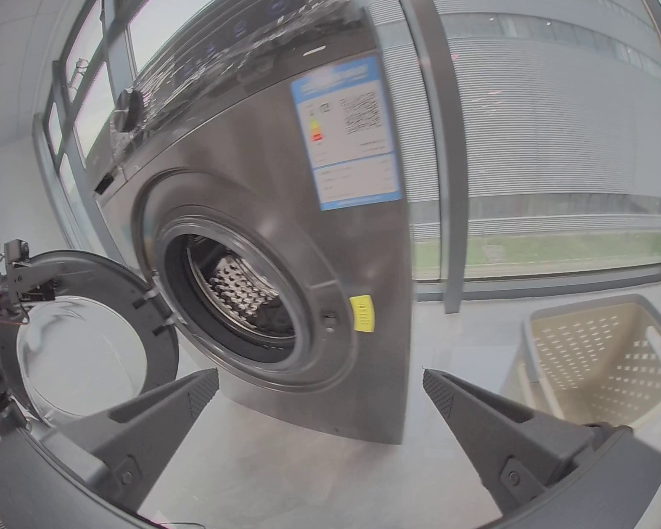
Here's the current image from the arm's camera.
How far does the camera sit from the surface at (x=289, y=296), in inches?

10.5 in

camera-to-surface at (x=335, y=455) minus camera-to-surface at (x=145, y=271), in inches?

3.4 in

Tell me how far into the scene the surface at (x=276, y=428) sits, measured from the camera. I need it in inches.

21.6 in

depth of the surface at (x=444, y=177)
I need it in inches.

24.2 in

depth of the surface at (x=499, y=155)
I need it in inches.

22.6 in

How far back from the lens is the surface at (x=335, y=372), in inches?

12.9 in

How far is the surface at (x=335, y=372) to the surface at (x=289, y=296), in inches?

6.2 in

